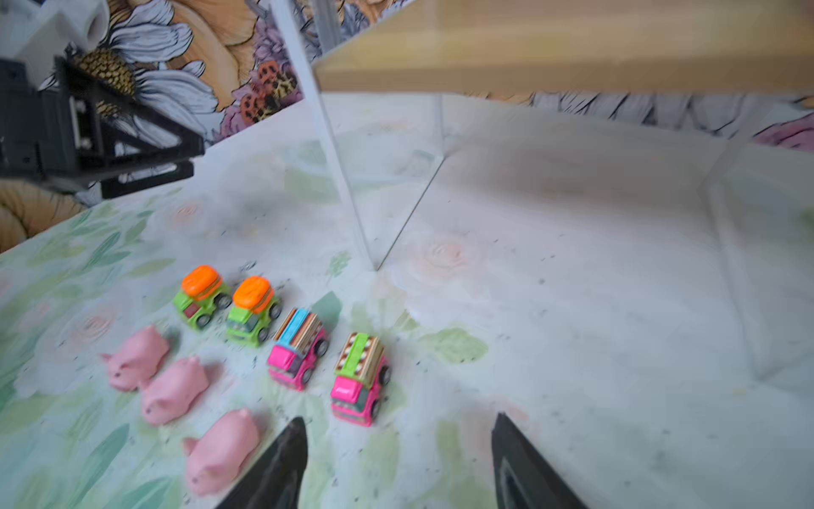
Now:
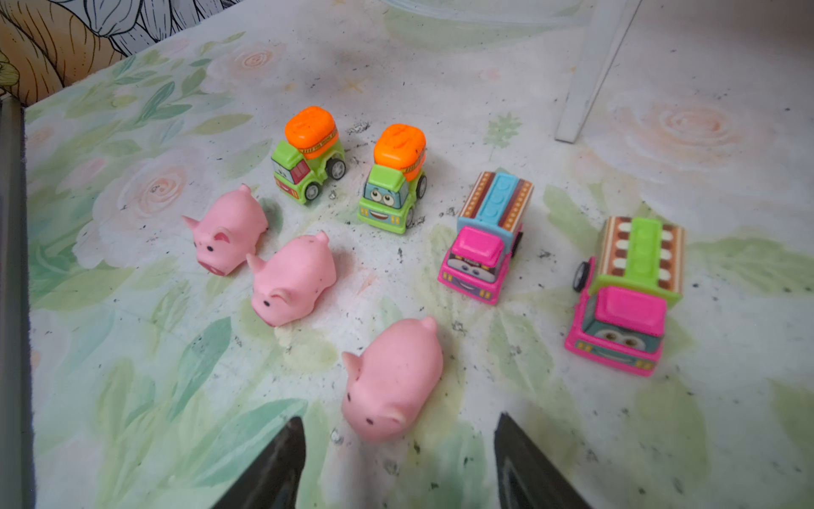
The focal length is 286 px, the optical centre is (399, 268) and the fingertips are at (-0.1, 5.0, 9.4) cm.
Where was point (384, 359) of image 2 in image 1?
[209, 439]
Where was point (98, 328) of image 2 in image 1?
[25, 446]
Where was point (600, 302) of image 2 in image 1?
[335, 385]
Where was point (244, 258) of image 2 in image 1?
[139, 380]
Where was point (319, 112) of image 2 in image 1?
[206, 269]
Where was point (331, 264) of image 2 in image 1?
[201, 376]
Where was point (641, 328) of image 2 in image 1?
[348, 399]
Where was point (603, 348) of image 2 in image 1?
[342, 413]
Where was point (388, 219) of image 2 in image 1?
[245, 339]
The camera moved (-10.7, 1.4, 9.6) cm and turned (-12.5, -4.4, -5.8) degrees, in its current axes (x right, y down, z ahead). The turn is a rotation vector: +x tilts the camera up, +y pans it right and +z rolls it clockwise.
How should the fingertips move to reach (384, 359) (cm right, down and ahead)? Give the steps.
Same point in image 1: (209, 439)
Lens distortion: small
With the camera's turn undone = (209, 439) rotated by (12.5, 4.4, 5.8) degrees = (243, 342)
Shift in x = 243 - 384 = -141 px
Pixels from centre = 243 - 399 = -156 px
Depth = (focal length * move right - pixels from centre * move ahead) / shift = (286 * (-10.7) - (-156) * 9.6) / (-141) = (-3060.2 - (-1497.6)) / (-141) = -1562.6 / (-141) = 11.1 cm
Right of the camera ≈ -0.6 cm
Down from the camera ≈ 3.3 cm
From the fingertips = (right, down, depth) - fingertips = (-0.6, 3.3, 11.1) - (-0.1, 5.0, 9.4) = (-0.5, -1.7, 1.7) cm
Between the fingers? no
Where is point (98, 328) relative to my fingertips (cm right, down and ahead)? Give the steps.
Same point in image 1: (25, 446)
Lens distortion: small
With the camera's turn undone = (25, 446) rotated by (12.5, 4.4, 5.8) degrees = (96, 328)
Shift in x = 96 - 98 = -2 px, too small to triangulate
Depth by eye ≈ 16.8 cm
Right of the camera ≈ -17.8 cm
Down from the camera ≈ 3.2 cm
From the fingertips = (right, down, depth) - fingertips = (-17.8, 3.2, 16.8) - (-0.1, 5.0, 9.4) = (-17.7, -1.8, 7.4) cm
Between the fingers? no
